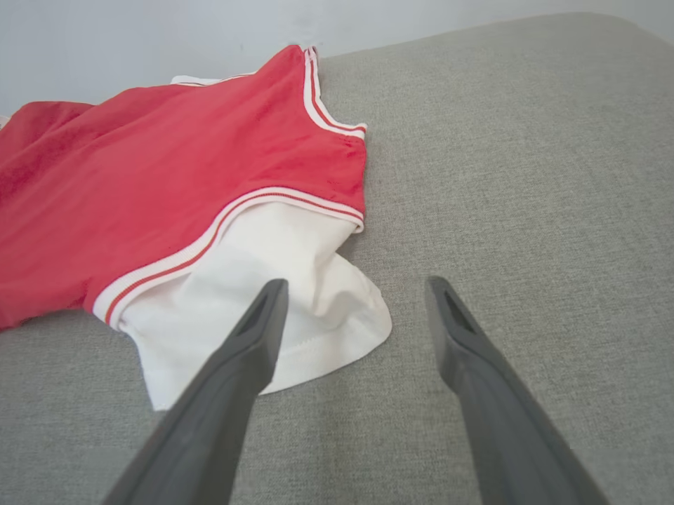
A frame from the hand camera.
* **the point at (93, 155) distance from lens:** 31.2 cm
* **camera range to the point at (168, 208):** 23.6 cm
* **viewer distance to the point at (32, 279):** 22.5 cm
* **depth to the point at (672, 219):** 15.7 cm
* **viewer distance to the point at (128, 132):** 32.4 cm
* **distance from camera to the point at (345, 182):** 20.9 cm
